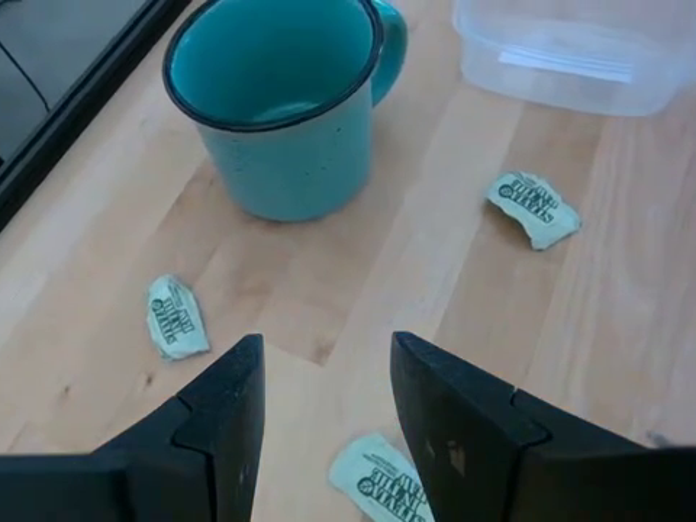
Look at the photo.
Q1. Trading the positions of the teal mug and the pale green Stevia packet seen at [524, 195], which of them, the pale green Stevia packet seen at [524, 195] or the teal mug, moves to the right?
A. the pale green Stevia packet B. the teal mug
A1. B

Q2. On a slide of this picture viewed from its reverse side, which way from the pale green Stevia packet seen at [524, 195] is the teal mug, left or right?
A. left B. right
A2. B

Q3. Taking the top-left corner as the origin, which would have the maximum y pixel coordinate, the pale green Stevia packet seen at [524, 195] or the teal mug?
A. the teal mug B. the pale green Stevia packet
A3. B

